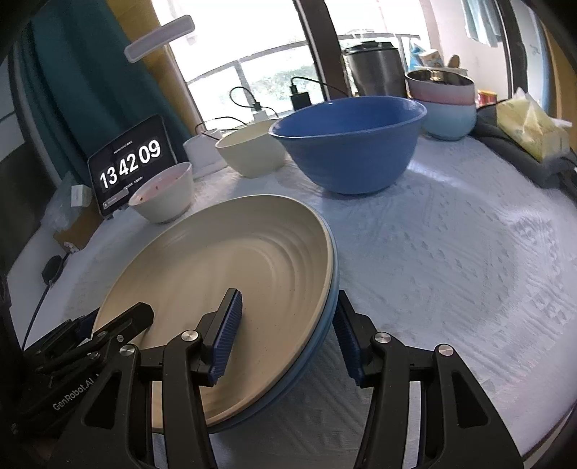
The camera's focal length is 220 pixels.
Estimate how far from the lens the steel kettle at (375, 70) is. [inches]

Approximately 9.1 inches

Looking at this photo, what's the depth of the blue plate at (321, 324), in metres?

Approximately 0.085 metres

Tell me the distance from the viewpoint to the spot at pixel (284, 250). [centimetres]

Approximately 15.2 centimetres

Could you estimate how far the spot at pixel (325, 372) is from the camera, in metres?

Approximately 0.110 metres

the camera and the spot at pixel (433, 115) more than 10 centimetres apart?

Yes

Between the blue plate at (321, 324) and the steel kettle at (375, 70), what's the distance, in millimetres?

Approximately 328 millimetres

